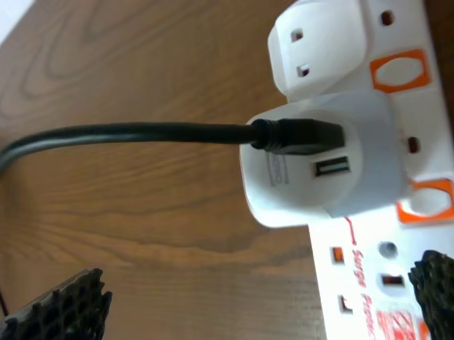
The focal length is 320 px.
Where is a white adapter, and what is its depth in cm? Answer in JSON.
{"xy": [333, 184], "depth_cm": 11.0}
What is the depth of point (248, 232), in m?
0.206
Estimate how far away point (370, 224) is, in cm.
13.3
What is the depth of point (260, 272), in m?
0.201
